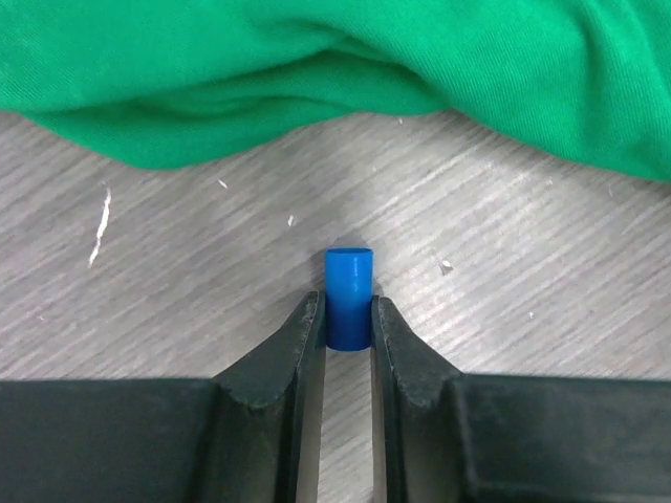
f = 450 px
pixel of the blue cap	(347, 297)
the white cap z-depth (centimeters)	No white cap in this image
